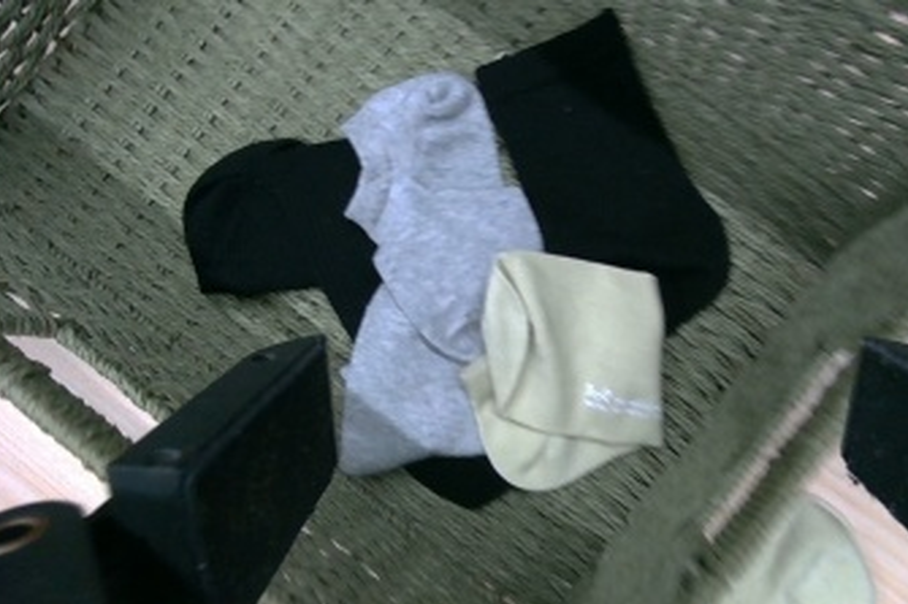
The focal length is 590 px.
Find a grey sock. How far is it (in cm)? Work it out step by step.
Pixel: (432, 245)
Endpoints: (441, 71), (441, 453)
Span in pixels = 453 - 71 = 382 px
Actual span ≈ 17.4 cm
Depth = focal length * actual span / span in pixels = 590 * 17.4 / 382 = 26.9 cm
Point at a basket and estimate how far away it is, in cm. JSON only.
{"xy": [833, 312], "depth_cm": 21.9}
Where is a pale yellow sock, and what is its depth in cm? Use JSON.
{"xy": [575, 367], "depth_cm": 25.2}
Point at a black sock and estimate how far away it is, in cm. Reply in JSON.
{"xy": [603, 150], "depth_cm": 27.6}
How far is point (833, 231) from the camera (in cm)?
27.5
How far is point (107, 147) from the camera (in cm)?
29.4
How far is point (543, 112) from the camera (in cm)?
27.8
